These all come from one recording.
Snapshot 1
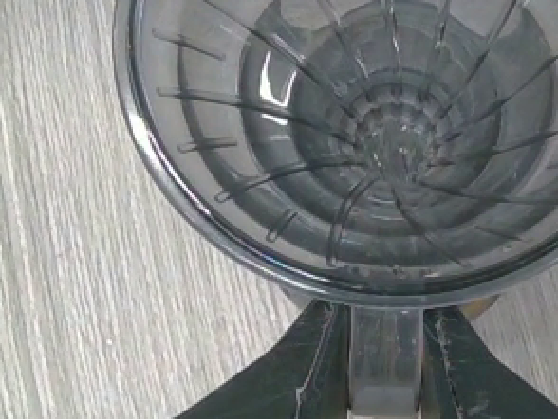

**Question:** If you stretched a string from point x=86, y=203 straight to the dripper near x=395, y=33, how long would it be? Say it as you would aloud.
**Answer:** Nineteen centimetres.

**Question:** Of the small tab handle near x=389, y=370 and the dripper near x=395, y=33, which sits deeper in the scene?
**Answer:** The dripper.

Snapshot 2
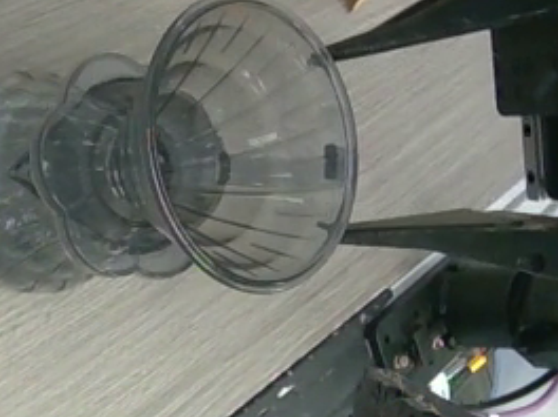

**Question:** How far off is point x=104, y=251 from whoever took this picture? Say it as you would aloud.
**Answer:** Thirty-two centimetres.

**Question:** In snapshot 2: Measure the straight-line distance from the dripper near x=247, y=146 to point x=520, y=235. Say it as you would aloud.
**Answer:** Eleven centimetres.

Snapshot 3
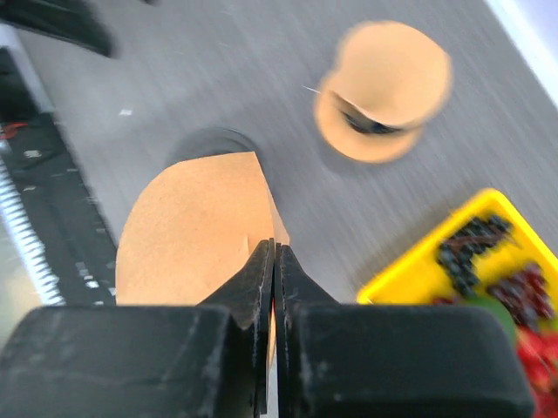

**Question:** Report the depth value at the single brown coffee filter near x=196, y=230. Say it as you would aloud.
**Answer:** Fifteen centimetres.

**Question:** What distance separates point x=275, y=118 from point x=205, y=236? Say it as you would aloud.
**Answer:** Forty-one centimetres.

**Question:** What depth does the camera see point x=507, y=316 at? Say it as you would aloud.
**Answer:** Forty-one centimetres.

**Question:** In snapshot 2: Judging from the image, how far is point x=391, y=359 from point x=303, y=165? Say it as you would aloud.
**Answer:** Thirty-two centimetres.

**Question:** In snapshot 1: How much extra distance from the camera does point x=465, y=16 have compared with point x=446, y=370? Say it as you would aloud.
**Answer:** Seven centimetres.

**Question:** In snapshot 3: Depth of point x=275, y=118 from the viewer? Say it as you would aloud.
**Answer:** Fifty-three centimetres.

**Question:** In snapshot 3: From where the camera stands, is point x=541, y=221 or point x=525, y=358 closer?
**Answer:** Point x=525, y=358.

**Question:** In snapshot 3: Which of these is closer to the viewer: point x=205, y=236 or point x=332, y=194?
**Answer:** Point x=205, y=236.

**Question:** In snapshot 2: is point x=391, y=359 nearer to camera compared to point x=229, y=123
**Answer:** No.

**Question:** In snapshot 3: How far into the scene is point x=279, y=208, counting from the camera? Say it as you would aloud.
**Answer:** Fifty-two centimetres.

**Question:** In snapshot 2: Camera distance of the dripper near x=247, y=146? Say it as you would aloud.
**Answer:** Thirty-four centimetres.

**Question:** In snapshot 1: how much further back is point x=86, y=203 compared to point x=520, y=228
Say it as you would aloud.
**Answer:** Nineteen centimetres.

